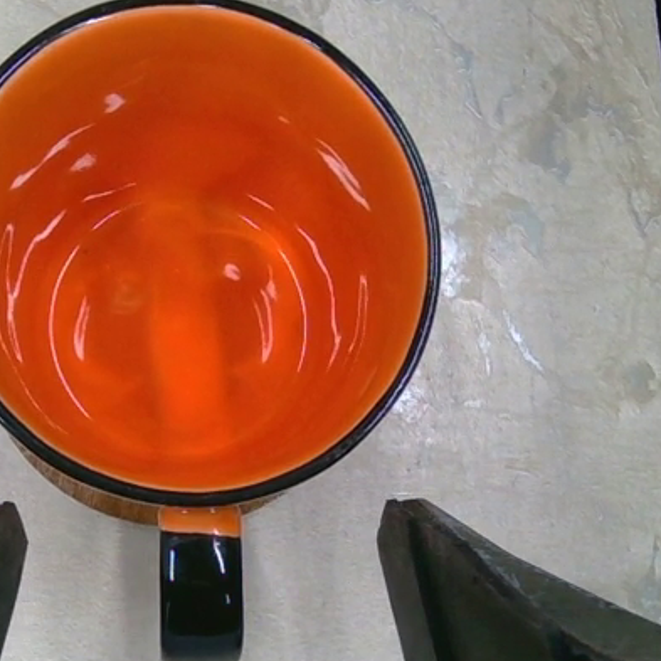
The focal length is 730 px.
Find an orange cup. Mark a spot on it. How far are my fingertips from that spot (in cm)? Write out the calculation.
Where the fingertips would meet: at (204, 519), depth: about 14.8 cm
Orange cup: at (125, 150), depth: about 15.4 cm
Forward = object depth - fingertip depth = 15.4 - 14.8 = 0.6 cm
Right of the fingertips: about -1.7 cm
Down from the fingertips: about -7.8 cm
Straight-line distance = sqrt(forward^2 + right^2 + down^2) = sqrt(0.6^2 + (-1.7)^2 + (-7.8)^2) = 8.0 cm
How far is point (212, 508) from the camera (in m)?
0.13
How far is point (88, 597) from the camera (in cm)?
20.6
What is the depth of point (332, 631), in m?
0.21
